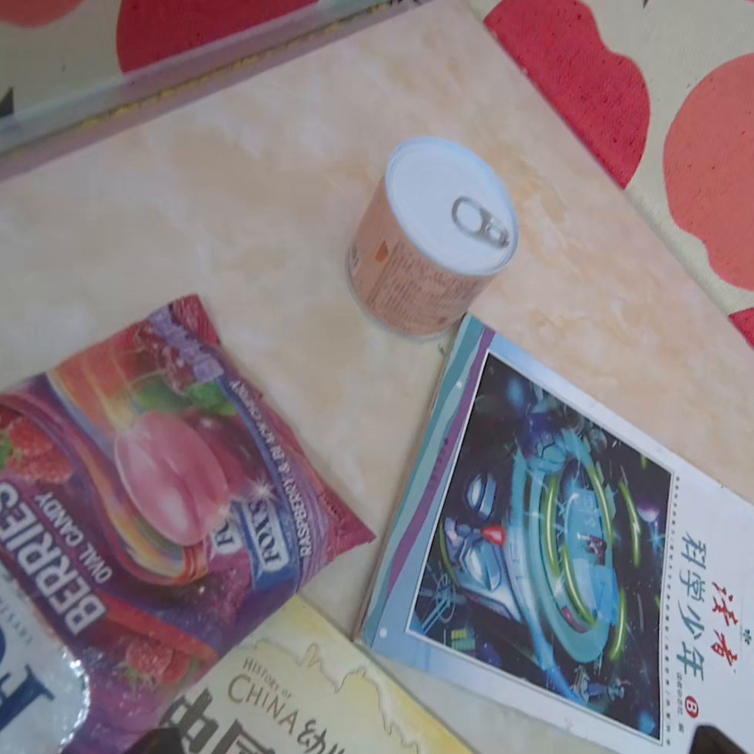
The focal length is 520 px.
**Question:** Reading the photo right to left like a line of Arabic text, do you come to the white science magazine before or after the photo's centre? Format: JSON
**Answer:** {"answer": "before"}

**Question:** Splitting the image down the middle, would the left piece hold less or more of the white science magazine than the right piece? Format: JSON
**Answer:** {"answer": "less"}

